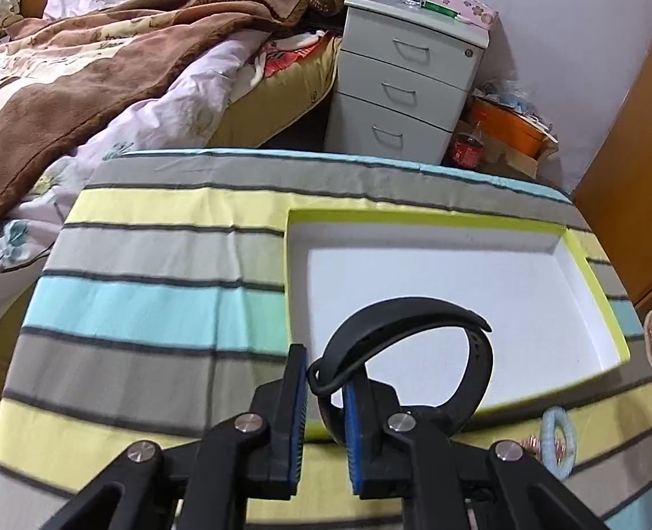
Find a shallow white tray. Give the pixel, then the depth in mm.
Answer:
(442,271), 271 mm

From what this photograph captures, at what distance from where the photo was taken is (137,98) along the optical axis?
0.48 m

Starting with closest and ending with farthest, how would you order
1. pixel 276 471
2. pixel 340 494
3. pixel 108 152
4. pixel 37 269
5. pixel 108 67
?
pixel 276 471 < pixel 340 494 < pixel 37 269 < pixel 108 152 < pixel 108 67

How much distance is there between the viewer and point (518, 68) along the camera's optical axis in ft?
3.42

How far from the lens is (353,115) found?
1.02 metres

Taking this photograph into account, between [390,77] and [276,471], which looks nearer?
[276,471]

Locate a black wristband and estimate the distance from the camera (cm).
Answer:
[408,362], 21.8 cm

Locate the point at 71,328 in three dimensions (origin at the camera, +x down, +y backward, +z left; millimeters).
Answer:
(44, -191, 174)

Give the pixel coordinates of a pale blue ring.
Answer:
(559, 436)

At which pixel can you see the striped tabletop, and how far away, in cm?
(157, 305), 21.6 cm

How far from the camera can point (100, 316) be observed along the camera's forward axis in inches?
7.96

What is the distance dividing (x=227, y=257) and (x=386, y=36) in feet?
2.82

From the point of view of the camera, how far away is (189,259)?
0.801 feet

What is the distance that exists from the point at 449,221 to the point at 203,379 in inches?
8.58

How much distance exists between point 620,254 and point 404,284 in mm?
926

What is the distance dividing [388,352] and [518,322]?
0.393 ft

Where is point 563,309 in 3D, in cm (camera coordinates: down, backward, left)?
(4.1, -27.0, -22.0)

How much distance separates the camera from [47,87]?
0.46 meters

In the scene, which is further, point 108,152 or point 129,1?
point 129,1

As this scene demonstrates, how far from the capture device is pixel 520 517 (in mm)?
43

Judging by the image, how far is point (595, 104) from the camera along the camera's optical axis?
3.178ft
